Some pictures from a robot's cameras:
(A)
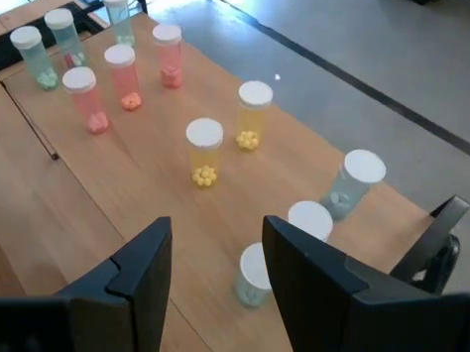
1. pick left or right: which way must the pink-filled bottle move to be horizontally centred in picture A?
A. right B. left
A
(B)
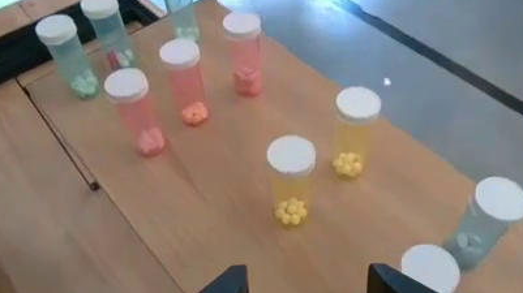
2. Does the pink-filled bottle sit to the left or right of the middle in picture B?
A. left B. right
A
